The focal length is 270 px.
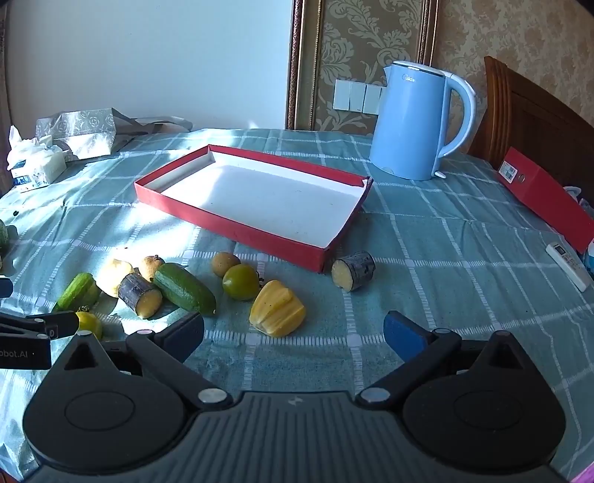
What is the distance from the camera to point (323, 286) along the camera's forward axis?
28.8cm

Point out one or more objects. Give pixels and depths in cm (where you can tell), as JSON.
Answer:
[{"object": "blue kettle", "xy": [415, 123], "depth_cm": 45.5}, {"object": "empty red box lid", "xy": [237, 222]}]

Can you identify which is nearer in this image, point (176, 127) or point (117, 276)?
point (117, 276)

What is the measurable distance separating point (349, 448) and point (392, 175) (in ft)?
1.784

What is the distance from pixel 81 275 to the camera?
0.746 feet

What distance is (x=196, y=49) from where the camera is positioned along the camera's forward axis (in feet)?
2.035

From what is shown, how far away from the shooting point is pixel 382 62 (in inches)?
24.61

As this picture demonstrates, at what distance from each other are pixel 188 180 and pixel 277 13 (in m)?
0.548

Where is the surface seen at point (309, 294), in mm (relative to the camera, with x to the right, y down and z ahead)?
(16, 48, 278)

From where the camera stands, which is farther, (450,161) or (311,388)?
(450,161)

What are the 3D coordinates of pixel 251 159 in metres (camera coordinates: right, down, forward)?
(-0.075, -0.156, 0.475)

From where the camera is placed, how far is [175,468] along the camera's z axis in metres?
0.032

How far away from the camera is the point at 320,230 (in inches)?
13.85

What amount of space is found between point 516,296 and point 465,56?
807mm

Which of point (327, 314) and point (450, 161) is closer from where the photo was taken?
point (327, 314)

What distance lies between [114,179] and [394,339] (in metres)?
0.546

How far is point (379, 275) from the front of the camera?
30.4 centimetres

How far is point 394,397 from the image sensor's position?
0.055 meters
